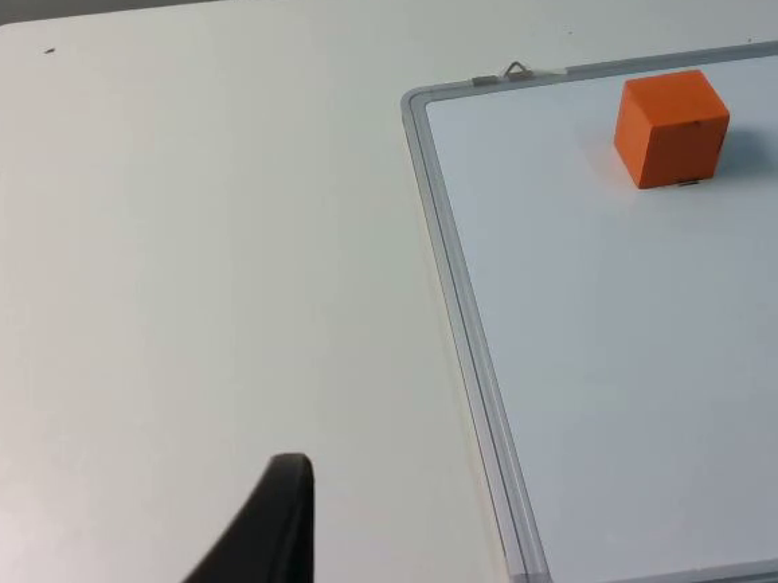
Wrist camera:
<question>Point to the orange cube.</question>
<answer>(671, 128)</answer>
